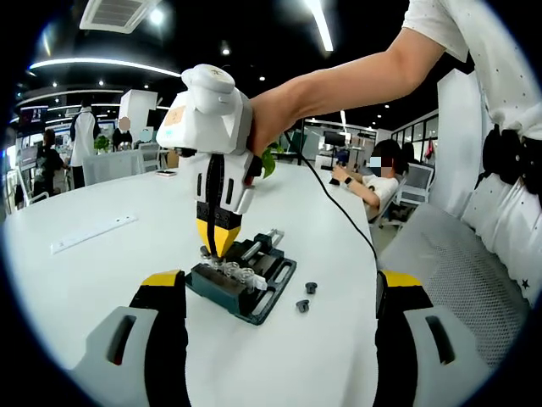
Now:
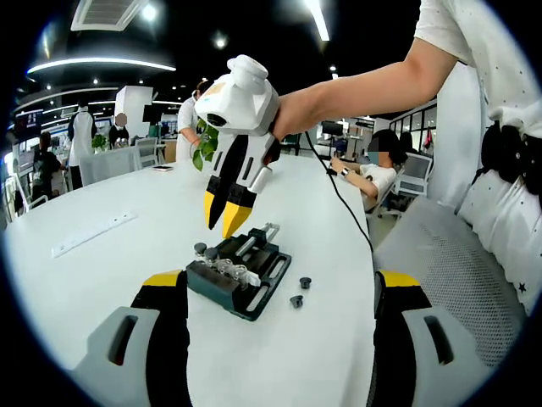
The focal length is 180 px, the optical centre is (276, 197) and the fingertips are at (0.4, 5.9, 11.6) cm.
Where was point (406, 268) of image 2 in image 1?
[408, 269]
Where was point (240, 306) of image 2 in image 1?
[246, 310]
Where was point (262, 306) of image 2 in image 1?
[267, 310]
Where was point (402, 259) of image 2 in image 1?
[405, 263]
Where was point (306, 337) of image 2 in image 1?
[311, 340]
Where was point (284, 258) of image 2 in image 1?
[289, 263]
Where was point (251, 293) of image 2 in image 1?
[256, 297]
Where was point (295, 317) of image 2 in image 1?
[300, 321]
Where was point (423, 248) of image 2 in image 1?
[426, 257]
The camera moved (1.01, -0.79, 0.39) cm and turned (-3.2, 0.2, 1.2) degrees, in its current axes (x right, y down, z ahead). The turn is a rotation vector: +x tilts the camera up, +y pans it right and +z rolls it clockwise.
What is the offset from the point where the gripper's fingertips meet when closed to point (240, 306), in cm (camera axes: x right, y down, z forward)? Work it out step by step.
In image 1: (246, 310)
Lens distortion: too large to triangulate
Depth by eye ≈ 20.8 cm
Right of the camera ≈ -4.9 cm
Down from the camera ≈ 14.8 cm
Offset = (right, down, depth) − fingertips = (-4.9, 14.8, 20.8) − (0.4, 5.9, 11.6) = (-5.3, 8.9, 9.2) cm
Would the fingertips close on that exact spot? no
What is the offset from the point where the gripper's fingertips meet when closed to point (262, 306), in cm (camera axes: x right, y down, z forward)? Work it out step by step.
In image 1: (267, 310)
Lens distortion: too large to triangulate
Depth by eye ≈ 21.5 cm
Right of the camera ≈ -2.1 cm
Down from the camera ≈ 15.1 cm
Offset = (right, down, depth) − fingertips = (-2.1, 15.1, 21.5) − (0.4, 5.9, 11.6) = (-2.5, 9.2, 9.9) cm
Would the fingertips close on that exact spot? no
